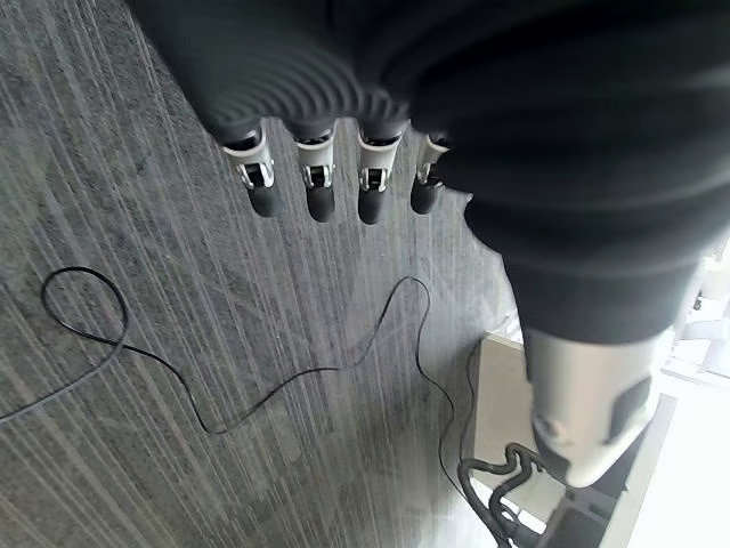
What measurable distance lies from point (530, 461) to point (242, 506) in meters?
1.08

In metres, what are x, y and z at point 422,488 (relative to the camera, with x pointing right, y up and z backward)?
(0.242, -0.925, -1.721)

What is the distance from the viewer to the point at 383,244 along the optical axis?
1018 mm

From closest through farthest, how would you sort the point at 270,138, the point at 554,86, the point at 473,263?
the point at 554,86 < the point at 270,138 < the point at 473,263

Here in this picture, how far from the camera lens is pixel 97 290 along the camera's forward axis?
21.98 inches

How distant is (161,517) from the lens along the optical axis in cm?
74.7

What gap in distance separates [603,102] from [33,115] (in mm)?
657

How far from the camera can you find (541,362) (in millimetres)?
61

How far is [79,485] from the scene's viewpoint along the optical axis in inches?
24.19

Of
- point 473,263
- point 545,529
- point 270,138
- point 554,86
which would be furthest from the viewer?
point 473,263

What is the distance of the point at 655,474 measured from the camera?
1.06 m

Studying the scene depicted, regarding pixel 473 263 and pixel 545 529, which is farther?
pixel 473 263

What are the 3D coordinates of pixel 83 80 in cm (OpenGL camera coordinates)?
(-39.4, 29.6, -47.7)

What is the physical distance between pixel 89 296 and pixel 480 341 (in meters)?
1.56

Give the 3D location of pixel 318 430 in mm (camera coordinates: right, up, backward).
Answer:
(-157, -392, -1038)

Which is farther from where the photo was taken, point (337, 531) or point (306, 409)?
point (337, 531)

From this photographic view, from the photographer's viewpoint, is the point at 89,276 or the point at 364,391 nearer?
the point at 89,276

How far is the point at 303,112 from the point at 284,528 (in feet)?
4.05

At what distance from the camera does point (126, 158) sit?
0.54 meters

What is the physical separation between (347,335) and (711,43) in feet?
3.25

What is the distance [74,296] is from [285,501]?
78.9 centimetres

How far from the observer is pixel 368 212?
0.16 meters

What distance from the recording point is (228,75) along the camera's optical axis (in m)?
0.07
